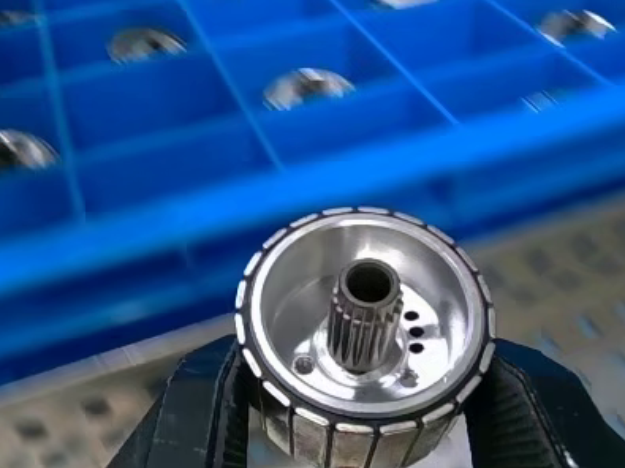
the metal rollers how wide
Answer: ~3.5 cm
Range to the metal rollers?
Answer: ~8.2 cm
